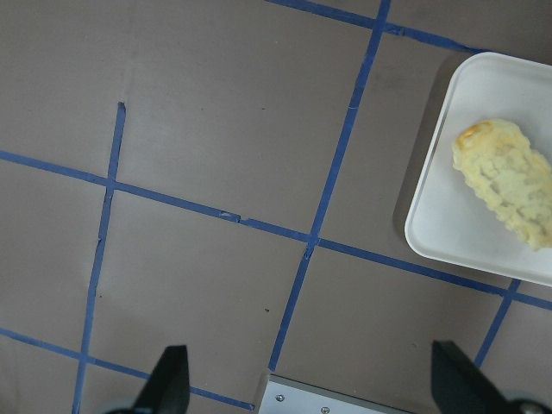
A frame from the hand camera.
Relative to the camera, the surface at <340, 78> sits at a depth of 0.421 metres.
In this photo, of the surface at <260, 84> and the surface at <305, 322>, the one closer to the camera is the surface at <260, 84>.
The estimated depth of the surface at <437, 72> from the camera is 0.412 metres.
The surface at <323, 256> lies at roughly 0.471 metres from the camera.
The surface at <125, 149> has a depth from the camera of 0.460 metres.
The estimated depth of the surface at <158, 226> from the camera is 0.480 metres.
